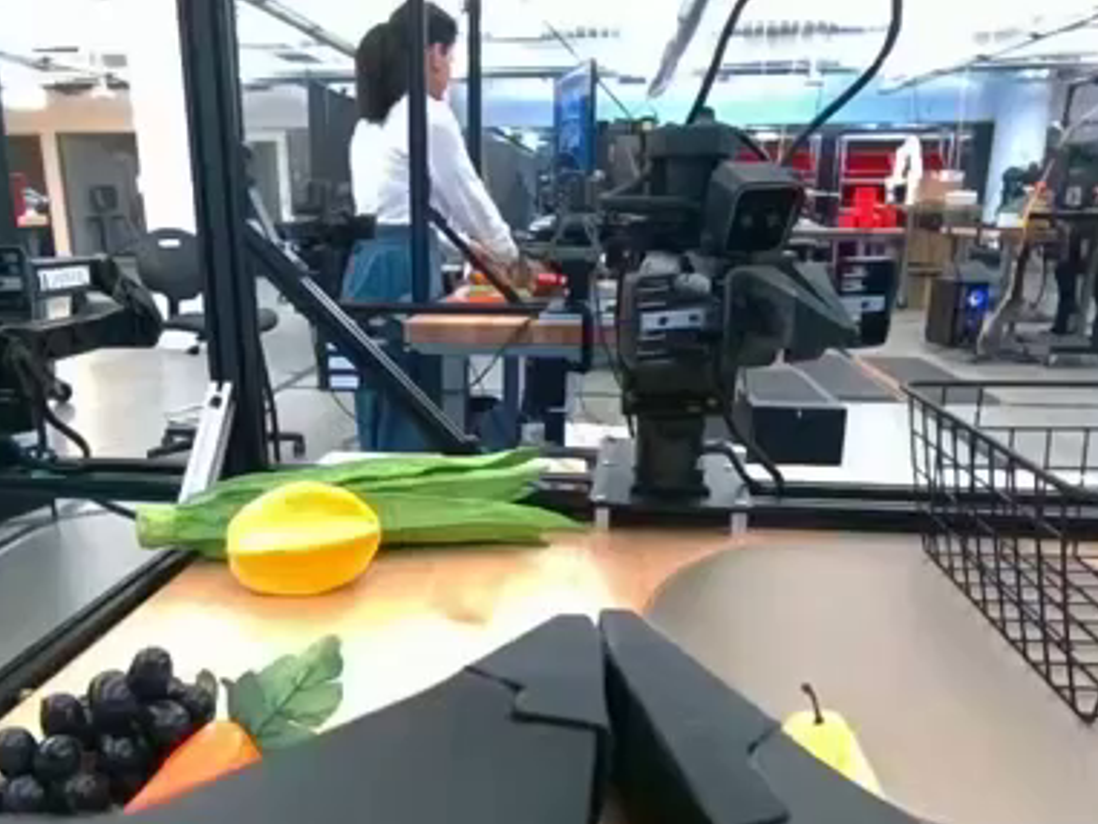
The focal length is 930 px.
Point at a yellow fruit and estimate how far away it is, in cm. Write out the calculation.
Position in the image: (304, 531)
Edge pixels: (226, 538), (378, 538)
Size in pixels = 378 - 226 = 152 px
Real size ≈ 10.0 cm
Depth = focal length × real size / size in pixels = 930 × 10.0 / 152 = 61.2 cm
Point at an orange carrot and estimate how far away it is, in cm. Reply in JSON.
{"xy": [214, 736], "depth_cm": 38.4}
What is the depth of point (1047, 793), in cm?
40.1
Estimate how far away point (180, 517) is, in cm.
68.4
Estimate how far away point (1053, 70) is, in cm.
471.4
